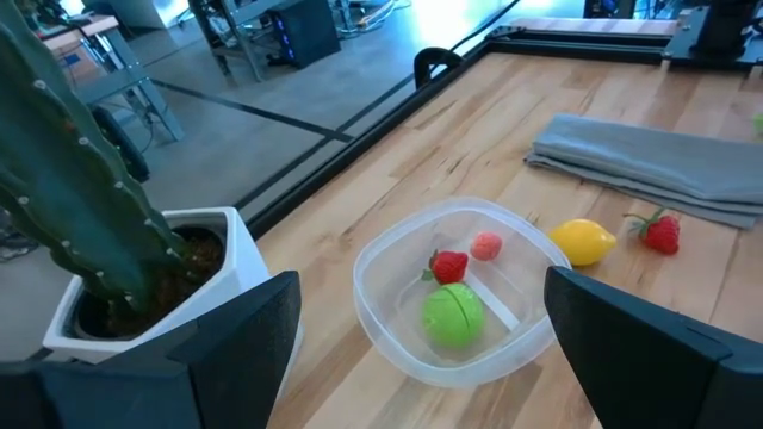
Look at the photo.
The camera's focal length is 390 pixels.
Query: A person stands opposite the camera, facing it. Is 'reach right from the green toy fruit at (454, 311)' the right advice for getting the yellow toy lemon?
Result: No
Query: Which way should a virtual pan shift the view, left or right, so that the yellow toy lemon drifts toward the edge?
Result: Left
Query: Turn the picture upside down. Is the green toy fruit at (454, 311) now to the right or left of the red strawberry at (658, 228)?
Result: Right
